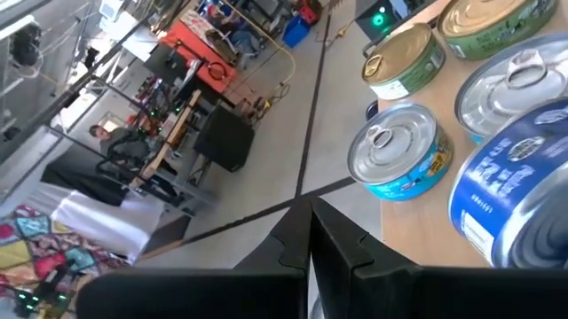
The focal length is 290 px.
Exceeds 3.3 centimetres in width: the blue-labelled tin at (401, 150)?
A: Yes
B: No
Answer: A
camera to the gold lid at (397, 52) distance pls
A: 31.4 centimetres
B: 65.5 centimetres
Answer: A
